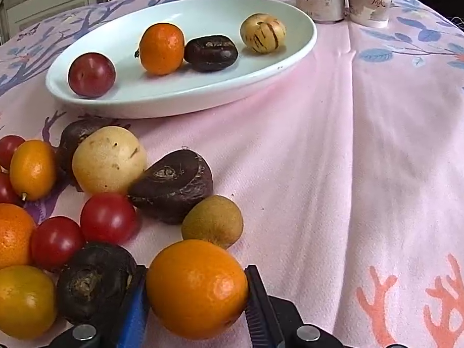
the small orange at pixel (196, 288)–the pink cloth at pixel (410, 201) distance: 5 in
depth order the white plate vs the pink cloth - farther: the white plate
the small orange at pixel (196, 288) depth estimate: 4 in
